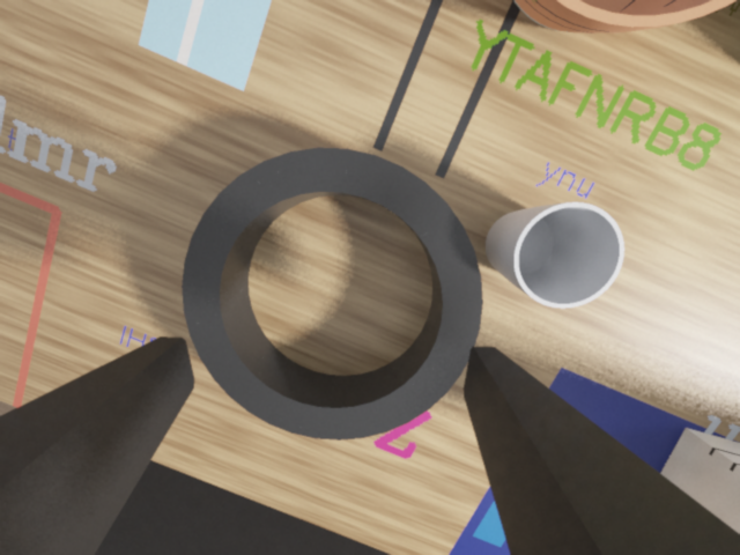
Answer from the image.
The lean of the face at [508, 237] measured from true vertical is 3°.
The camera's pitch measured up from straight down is 12°.
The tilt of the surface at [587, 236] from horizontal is 87°.
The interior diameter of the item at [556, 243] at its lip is 2.8 cm.
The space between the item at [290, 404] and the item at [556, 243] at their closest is 0.7 cm.
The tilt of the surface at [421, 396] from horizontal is 0°.
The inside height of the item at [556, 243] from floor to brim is 3.3 cm.
